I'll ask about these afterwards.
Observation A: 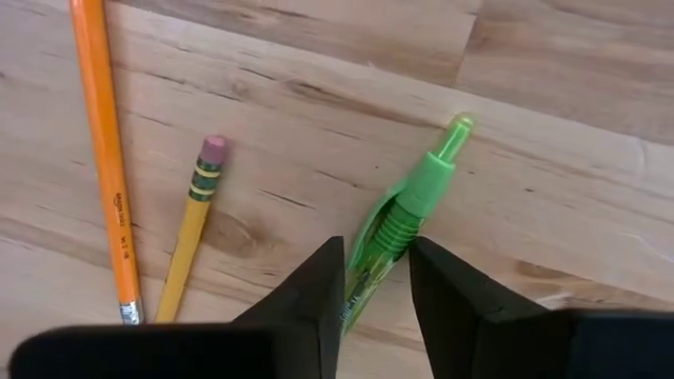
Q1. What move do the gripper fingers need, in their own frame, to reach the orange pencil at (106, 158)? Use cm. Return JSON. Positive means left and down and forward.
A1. {"left_cm": 7, "down_cm": -3, "forward_cm": -1}

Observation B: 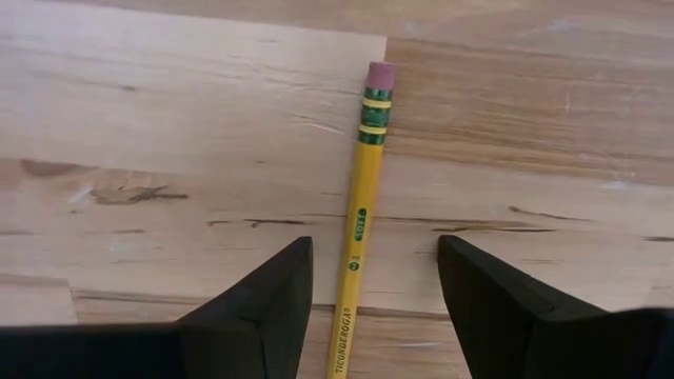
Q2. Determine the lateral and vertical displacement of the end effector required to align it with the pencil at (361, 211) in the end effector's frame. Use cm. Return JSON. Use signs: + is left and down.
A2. {"left_cm": 1, "down_cm": -2}

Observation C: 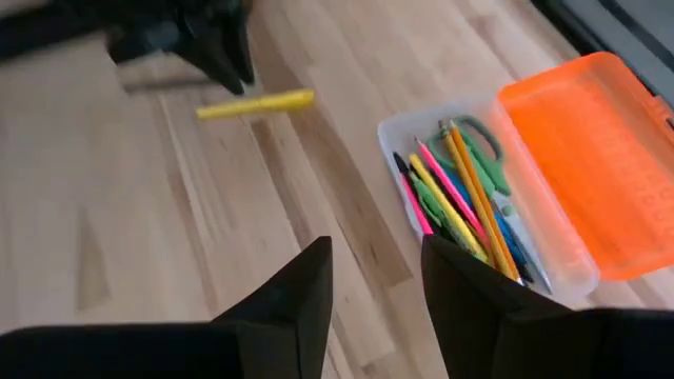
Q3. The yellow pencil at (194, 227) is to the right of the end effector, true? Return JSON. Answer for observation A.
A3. {"result": false}

